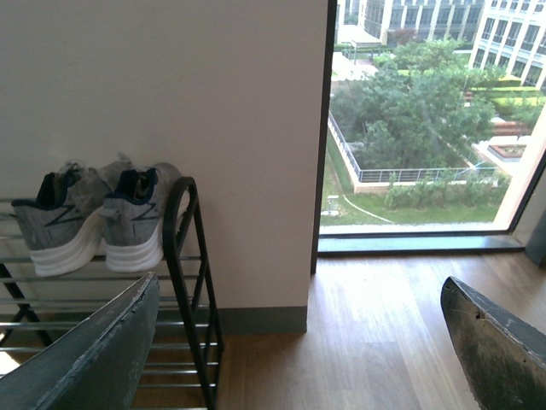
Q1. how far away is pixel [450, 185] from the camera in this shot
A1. The camera is 1.099 m from pixel [450, 185].

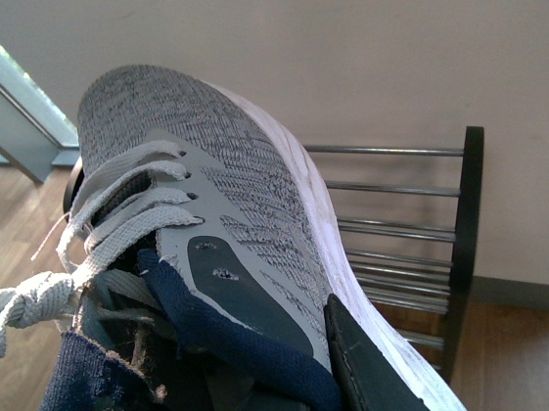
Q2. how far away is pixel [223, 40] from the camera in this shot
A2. The camera is 0.457 m from pixel [223, 40].

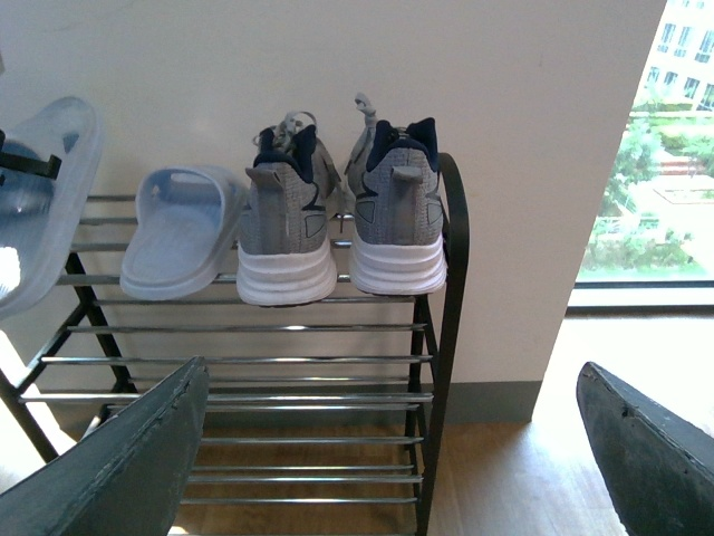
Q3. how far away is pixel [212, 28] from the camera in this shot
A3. The camera is 0.464 m from pixel [212, 28].

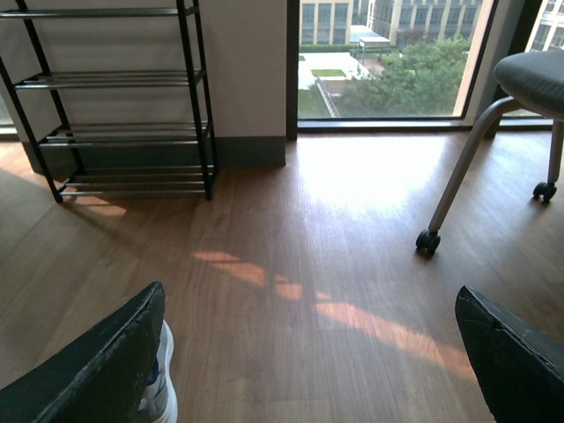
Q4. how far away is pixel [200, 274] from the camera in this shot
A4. The camera is 0.828 m from pixel [200, 274].

